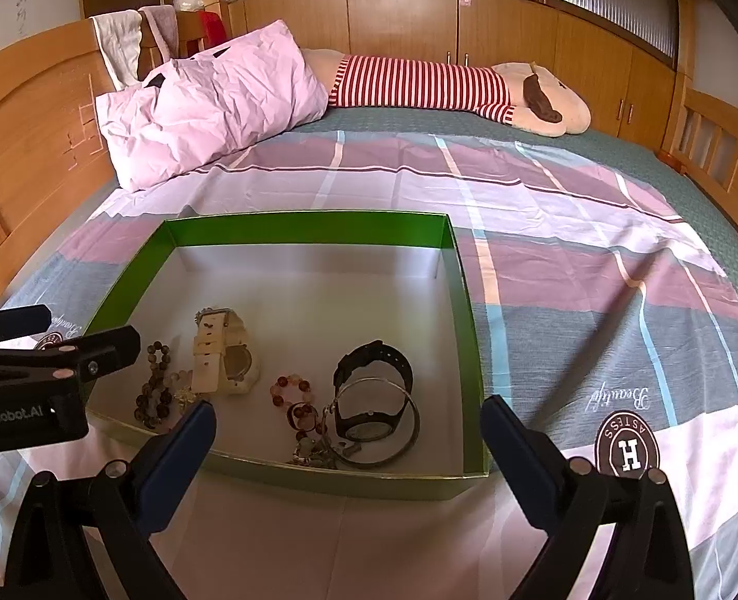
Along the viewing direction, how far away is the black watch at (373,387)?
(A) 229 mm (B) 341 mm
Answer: (A) 229 mm
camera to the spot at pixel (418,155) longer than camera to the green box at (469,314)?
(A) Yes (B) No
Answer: (A) Yes
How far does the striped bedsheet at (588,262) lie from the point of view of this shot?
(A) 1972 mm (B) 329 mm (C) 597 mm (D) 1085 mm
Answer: (B) 329 mm
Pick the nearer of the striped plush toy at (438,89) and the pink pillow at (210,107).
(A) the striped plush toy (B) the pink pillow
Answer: (B) the pink pillow
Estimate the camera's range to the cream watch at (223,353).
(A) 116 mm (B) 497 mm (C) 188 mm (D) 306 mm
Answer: (C) 188 mm
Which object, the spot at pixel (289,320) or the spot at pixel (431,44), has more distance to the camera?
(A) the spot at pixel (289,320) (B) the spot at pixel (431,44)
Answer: (B) the spot at pixel (431,44)
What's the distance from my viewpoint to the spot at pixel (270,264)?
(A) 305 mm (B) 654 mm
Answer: (A) 305 mm
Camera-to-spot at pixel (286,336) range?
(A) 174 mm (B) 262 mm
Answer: (B) 262 mm
